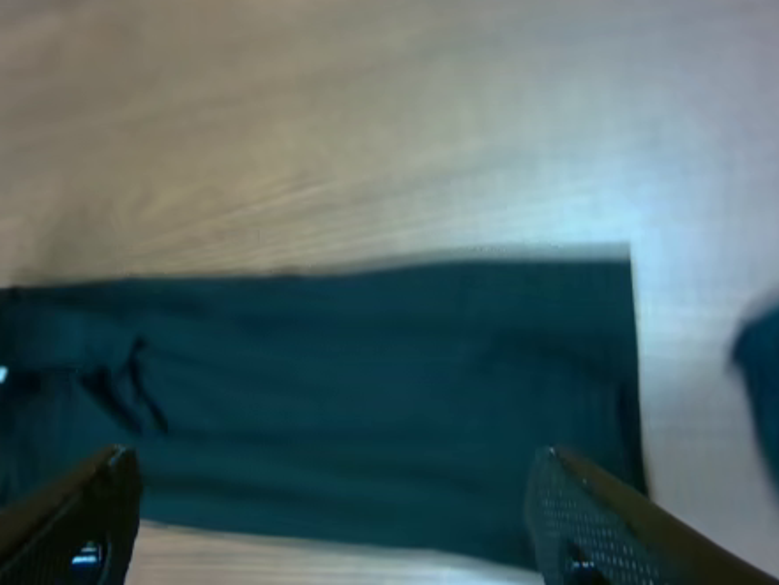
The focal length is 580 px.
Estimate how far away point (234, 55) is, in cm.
55.0
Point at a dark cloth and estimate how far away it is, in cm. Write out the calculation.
Pixel: (334, 407)
Opposite edges: (300, 276), (313, 538)
Span in pixels = √((313 - 300)² + (538 - 276)²) = 262 px
Real span ≈ 20.6 cm
Distance from the camera = focal length · real span / span in pixels = 580 · 20.6 / 262 = 45.6 cm
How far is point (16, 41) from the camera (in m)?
0.701
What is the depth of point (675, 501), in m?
0.355
